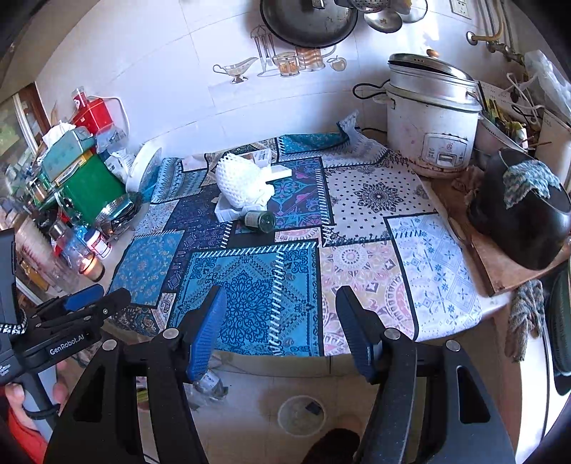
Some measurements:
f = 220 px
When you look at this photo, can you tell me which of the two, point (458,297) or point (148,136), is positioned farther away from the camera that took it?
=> Point (148,136)
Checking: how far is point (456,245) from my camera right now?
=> 0.283 metres
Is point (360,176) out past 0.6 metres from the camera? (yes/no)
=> No
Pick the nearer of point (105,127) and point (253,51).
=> Point (253,51)
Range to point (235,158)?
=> 0.380 metres
